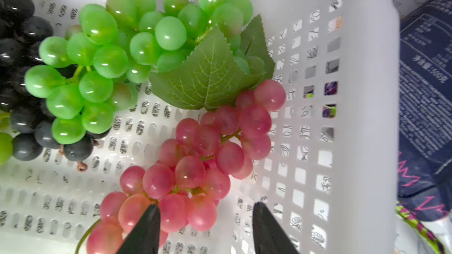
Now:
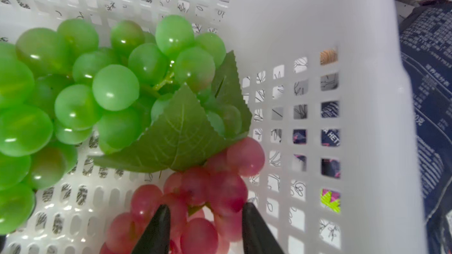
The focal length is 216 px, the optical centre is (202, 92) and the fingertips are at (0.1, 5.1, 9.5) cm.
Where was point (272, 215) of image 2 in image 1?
[284, 155]
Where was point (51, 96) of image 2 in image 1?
[126, 40]
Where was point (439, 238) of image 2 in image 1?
out of view
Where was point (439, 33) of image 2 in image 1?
out of view
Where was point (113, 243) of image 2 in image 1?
[163, 157]
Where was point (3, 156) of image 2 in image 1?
[99, 77]
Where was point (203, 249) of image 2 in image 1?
[232, 161]
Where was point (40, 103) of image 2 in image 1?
[121, 44]
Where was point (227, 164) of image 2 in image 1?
[254, 101]
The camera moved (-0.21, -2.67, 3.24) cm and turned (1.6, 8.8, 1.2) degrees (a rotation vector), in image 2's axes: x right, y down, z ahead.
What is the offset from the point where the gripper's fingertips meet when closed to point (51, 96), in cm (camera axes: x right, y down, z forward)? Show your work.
In image 1: (126, 40)
Lens distortion: small, but non-square pixels can throw off triangulation
Depth ≈ 9.5 cm
Right of the camera = (x - centre x) * depth / focal length = (51 - 202) * 9.5 / 216 = -6.6 cm
Down from the camera = (y - centre y) * depth / focal length = (96 - 92) * 9.5 / 216 = 0.2 cm
Offset = (right, down, depth) - fingertips = (-6.6, 0.2, 9.5) - (0.1, 5.1, 9.5) = (-6.7, -4.9, 0.0) cm
Between the fingers? no
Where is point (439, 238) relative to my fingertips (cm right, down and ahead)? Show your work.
In image 1: out of view, so can't triangulate
Depth ≈ 14.0 cm
Right of the camera ≈ 15.5 cm
Down from the camera ≈ 8.9 cm
Offset = (right, down, depth) - fingertips = (15.5, 8.9, 14.0) - (0.1, 5.1, 9.5) = (15.4, 3.8, 4.5) cm
Between the fingers? no
